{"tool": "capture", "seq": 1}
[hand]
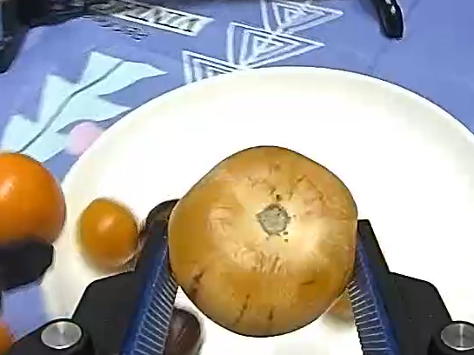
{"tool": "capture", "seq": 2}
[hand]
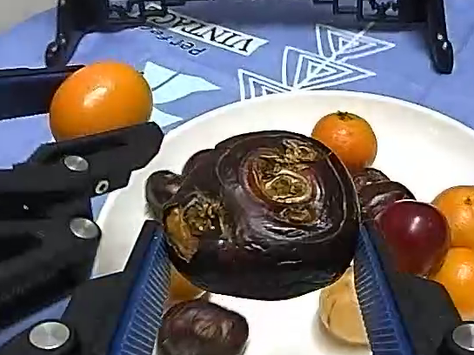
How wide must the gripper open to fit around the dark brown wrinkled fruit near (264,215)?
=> 4.4 cm
